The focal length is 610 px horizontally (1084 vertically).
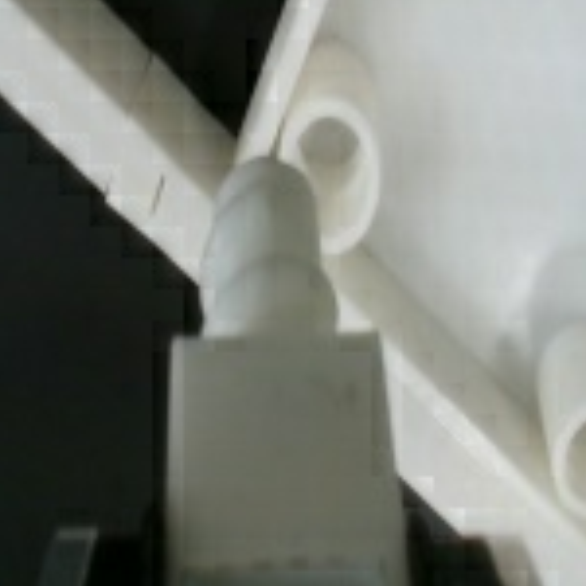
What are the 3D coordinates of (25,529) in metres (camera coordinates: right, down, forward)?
(-0.139, 0.069, 0.317)

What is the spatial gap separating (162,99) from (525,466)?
156mm

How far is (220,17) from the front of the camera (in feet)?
0.717

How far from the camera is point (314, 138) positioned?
8.88 inches

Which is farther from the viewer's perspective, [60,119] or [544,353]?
[544,353]

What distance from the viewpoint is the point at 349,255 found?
23.1 cm

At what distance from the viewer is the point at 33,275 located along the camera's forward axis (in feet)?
0.861

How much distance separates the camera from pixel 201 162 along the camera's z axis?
21.6cm

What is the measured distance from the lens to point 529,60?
0.698 feet

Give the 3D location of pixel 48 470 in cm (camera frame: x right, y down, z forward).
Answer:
(-12.1, 5.0, 30.1)

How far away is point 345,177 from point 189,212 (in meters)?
0.056

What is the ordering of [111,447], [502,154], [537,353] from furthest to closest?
[111,447]
[537,353]
[502,154]

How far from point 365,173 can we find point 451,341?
6.4cm

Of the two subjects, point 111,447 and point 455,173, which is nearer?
point 455,173

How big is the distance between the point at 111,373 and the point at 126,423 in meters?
0.017

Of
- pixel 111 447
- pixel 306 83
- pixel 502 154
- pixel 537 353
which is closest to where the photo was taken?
pixel 306 83

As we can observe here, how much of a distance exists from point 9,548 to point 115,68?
0.187 meters

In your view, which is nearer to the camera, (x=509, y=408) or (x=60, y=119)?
(x=60, y=119)

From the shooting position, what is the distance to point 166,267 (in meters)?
0.255

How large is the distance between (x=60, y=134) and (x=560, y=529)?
0.201 m

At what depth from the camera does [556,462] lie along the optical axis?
0.231 m

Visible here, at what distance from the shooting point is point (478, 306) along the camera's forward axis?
24.5 cm

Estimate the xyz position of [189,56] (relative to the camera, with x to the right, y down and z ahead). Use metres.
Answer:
(-0.038, -0.049, 0.225)
